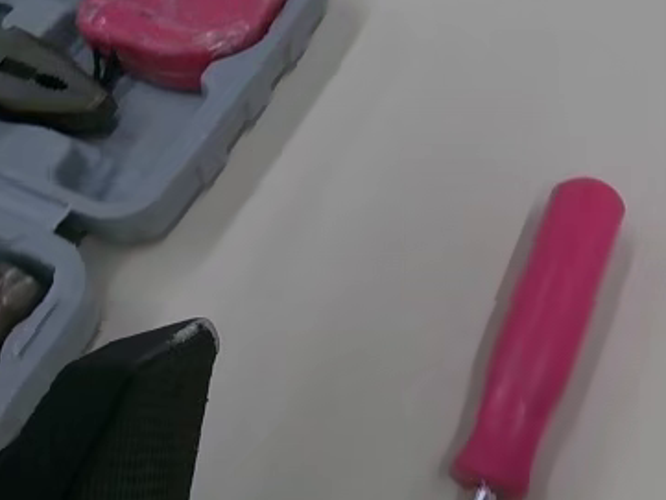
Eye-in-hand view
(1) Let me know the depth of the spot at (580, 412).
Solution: 0.18m
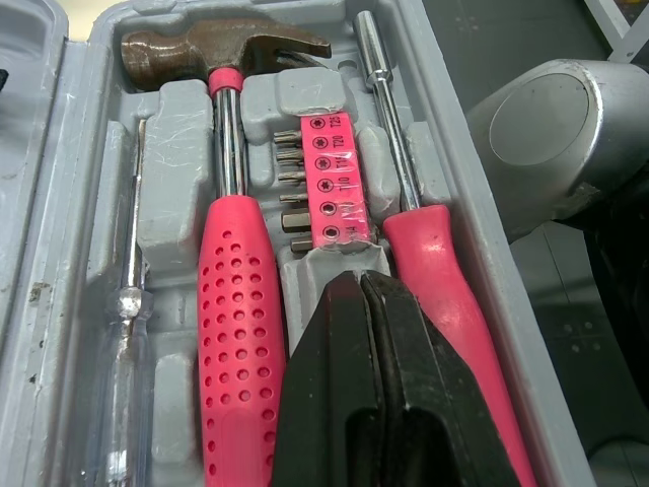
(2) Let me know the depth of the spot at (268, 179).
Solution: 0.12m
